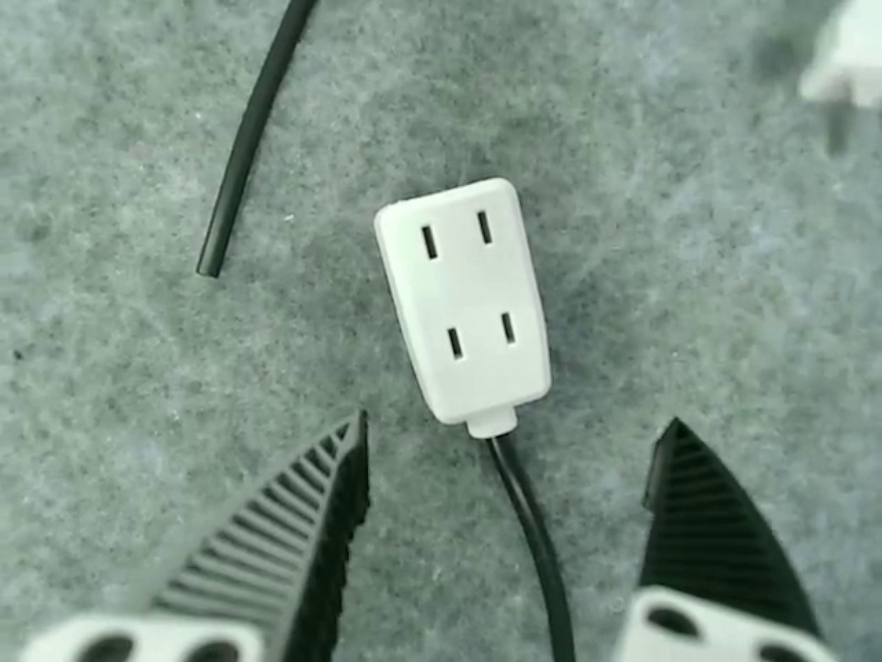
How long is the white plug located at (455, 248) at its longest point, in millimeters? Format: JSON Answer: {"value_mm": 56}
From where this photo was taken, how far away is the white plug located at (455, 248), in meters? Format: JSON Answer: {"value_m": 0.128}
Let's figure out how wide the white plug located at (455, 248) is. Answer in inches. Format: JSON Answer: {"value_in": 1.2}
